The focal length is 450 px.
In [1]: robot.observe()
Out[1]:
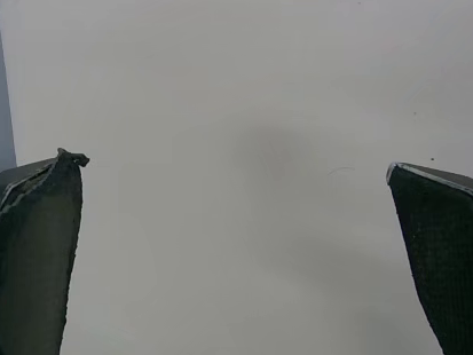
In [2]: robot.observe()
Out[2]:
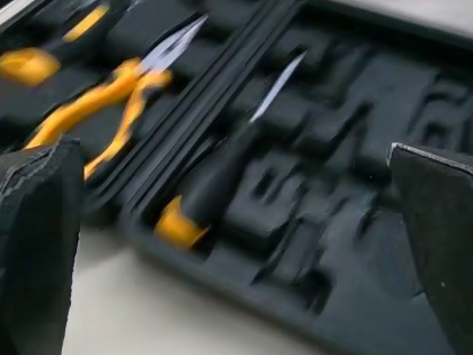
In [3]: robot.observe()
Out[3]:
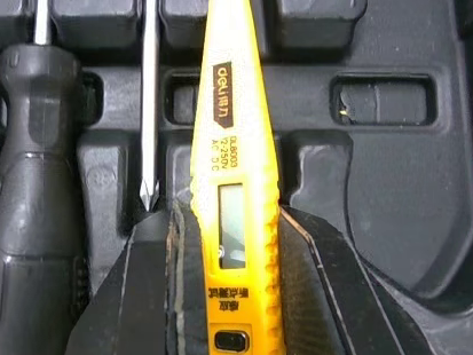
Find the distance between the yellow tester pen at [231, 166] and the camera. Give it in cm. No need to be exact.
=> 10
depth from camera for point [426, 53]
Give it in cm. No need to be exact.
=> 13
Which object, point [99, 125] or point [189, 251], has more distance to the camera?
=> point [99, 125]
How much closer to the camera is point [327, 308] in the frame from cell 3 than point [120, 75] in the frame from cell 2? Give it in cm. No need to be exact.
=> 19
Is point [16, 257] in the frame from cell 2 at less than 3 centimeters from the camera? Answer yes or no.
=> no
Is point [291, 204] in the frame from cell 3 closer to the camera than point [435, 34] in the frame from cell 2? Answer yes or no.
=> yes
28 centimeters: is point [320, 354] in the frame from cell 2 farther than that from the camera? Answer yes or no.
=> no
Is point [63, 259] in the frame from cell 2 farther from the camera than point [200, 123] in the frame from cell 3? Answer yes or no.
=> no
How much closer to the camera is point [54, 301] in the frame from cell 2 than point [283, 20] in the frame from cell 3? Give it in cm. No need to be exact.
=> 4
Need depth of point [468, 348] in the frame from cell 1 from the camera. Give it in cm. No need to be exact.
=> 7
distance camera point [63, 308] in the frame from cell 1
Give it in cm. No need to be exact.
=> 8
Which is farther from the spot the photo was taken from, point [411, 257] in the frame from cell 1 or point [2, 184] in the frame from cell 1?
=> point [411, 257] in the frame from cell 1
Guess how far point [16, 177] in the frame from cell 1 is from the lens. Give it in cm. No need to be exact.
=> 7
